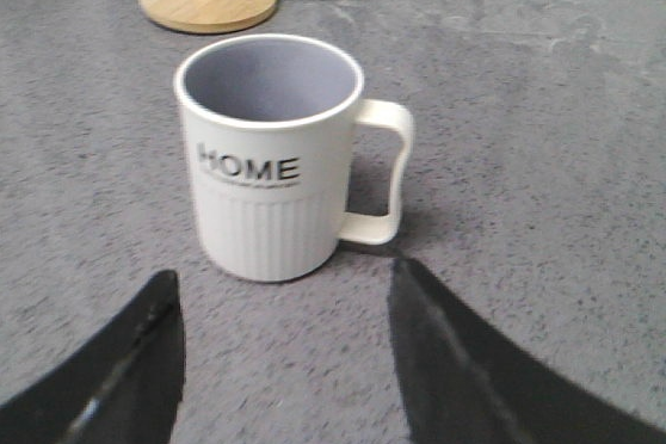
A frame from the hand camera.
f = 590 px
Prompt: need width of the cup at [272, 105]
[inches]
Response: 4.0 inches

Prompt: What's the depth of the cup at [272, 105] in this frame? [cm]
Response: 31.6 centimeters

